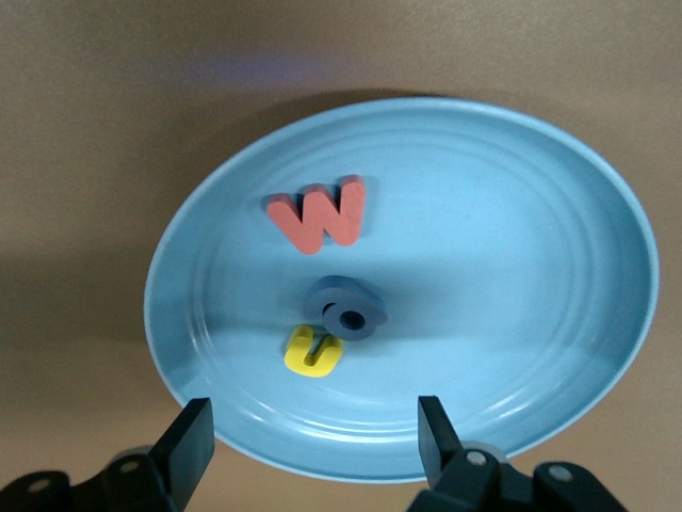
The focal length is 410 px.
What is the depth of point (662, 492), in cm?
27.8
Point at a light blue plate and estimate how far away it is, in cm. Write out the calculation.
Location: (534, 214)
Endpoints: (152, 354), (649, 224)
Size in pixels = sqrt((649 - 152)^2 + (354 - 224)^2) = 514 px
Actual size ≈ 18.5 cm
Distance = focal length * actual size / size in pixels = 410 * 18.5 / 514 = 14.8 cm
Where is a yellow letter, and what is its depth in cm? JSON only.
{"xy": [309, 367], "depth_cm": 18.8}
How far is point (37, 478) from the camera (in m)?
0.099
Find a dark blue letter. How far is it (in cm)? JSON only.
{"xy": [342, 309], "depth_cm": 17.2}
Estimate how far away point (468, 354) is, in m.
0.198
